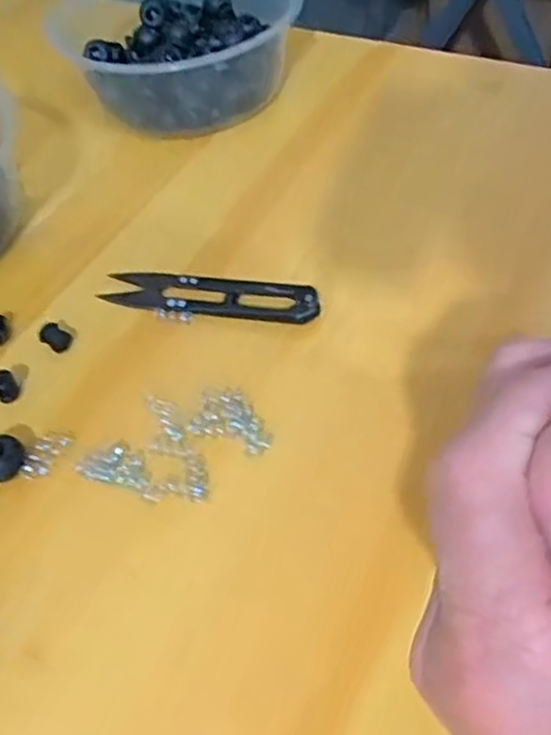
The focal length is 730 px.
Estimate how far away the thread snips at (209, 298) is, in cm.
32.2
